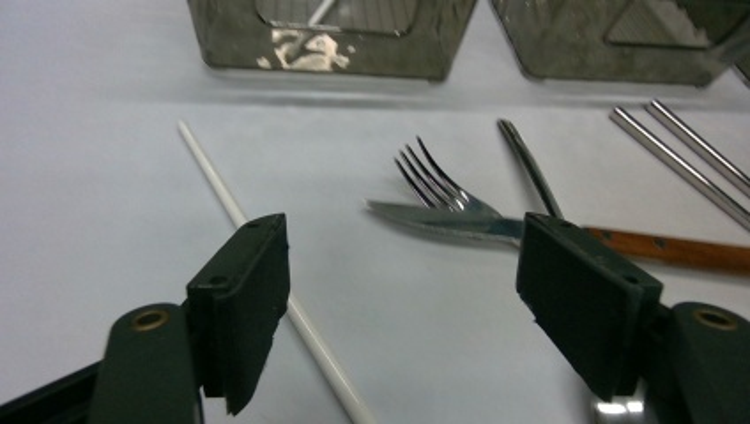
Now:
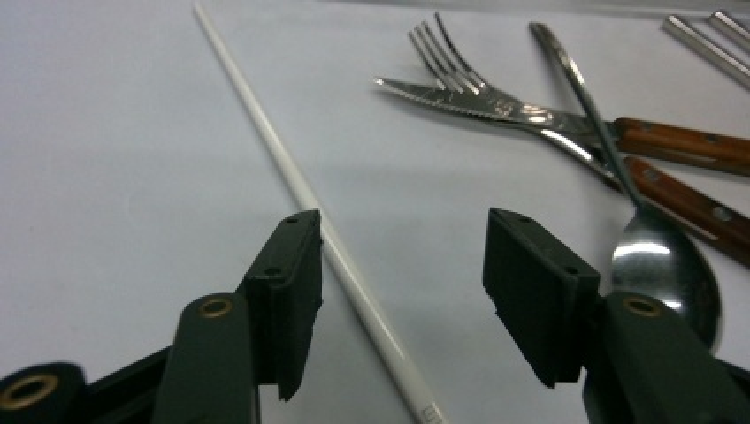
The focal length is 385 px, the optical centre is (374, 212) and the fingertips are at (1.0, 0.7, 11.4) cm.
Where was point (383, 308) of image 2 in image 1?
out of view
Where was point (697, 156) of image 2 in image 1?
[651, 259]
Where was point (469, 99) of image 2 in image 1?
[453, 219]
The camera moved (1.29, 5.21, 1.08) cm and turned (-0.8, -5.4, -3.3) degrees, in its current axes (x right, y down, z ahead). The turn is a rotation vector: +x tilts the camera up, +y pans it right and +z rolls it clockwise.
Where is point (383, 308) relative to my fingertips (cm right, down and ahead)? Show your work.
In image 1: out of view, so can't triangulate
Depth ≈ 12.3 cm
Right of the camera = (x − centre x) × depth ÷ focal length = (383 − 374) × 12.3 ÷ 385 = 0.3 cm
Down from the camera = (y − centre y) × depth ÷ focal length = (308 − 212) × 12.3 ÷ 385 = 3.1 cm
Offset = (right, down, depth) − fingertips = (0.3, 3.1, 12.3) − (1.0, 0.7, 11.4) = (-0.7, 2.4, 0.9) cm
Between the fingers? no
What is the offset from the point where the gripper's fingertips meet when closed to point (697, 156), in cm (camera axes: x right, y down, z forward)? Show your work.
In image 1: (651, 259)
Lens distortion: small
Without the rotation = (651, 259) rotated by (0.8, 5.4, 3.3) degrees = (706, 275)
Parallax in y = 275 − 156 = 119 px
Pixels from centre = 275 − 212 = 63 px
Depth = (focal length × move down − pixels from centre × move ahead) ÷ parallax = (385 × 5.21 − 63 × 1.08) ÷ 119 = (2005.85 − 68.04) ÷ 119 = 1937.81 ÷ 119 = 16.3 cm
Right of the camera = (x − centre x) × depth ÷ focal length = (697 − 374) × 16.3 ÷ 385 = 13.7 cm
Down from the camera = (y − centre y) × depth ÷ focal length = (156 − 212) × 16.3 ÷ 385 = -2.4 cm
Offset = (right, down, depth) − fingertips = (13.7, -2.4, 16.3) − (1.0, 0.7, 11.4) = (12.7, -3.1, 4.9) cm
Between the fingers? no
